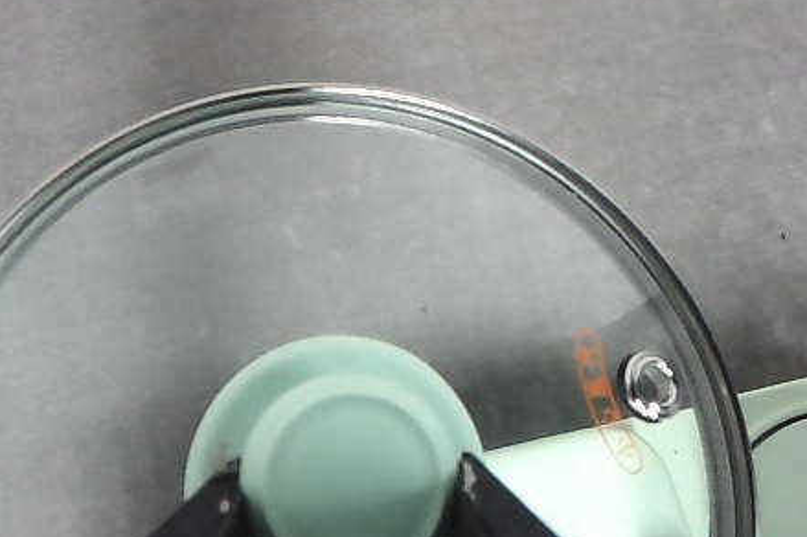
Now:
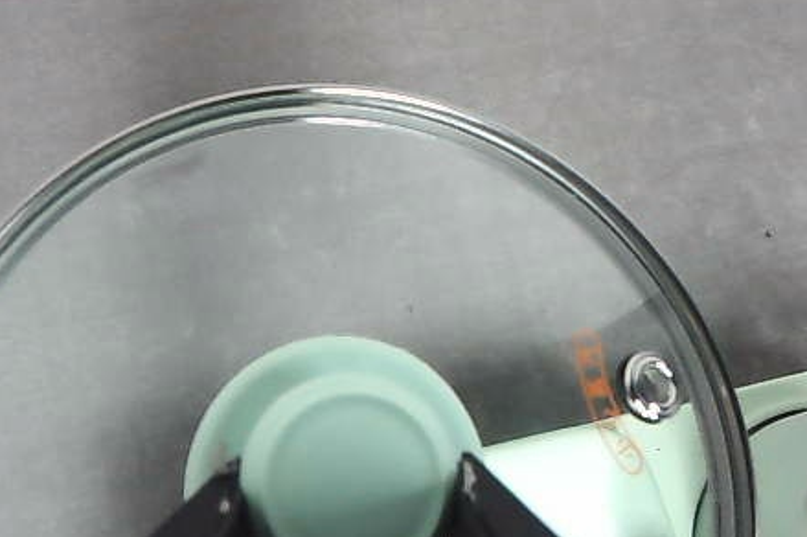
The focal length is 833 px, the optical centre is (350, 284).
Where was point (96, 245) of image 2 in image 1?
[112, 245]
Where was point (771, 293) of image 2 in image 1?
[786, 295]
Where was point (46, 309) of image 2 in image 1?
[63, 309]
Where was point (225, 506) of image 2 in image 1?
on the gripper
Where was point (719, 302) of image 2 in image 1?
[734, 304]
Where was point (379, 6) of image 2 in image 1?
[394, 7]
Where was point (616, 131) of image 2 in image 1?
[631, 132]
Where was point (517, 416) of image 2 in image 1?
[531, 417]
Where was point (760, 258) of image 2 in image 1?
[775, 260]
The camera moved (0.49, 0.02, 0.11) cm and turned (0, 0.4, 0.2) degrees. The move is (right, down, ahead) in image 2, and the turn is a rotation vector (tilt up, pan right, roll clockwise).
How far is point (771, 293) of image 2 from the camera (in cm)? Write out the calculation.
Match in image 1: (786, 295)
Lens distortion: small
Without the rotation = (786, 295) rotated by (0, -0.4, -0.2) degrees = (779, 293)
Parallax in x = 779 − 771 = 8 px, too small to triangulate
Depth by eye ≈ 49.0 cm
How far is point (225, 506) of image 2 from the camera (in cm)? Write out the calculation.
Match in image 1: it moves with the camera, so can't triangulate
Depth by eye ≈ 10.3 cm
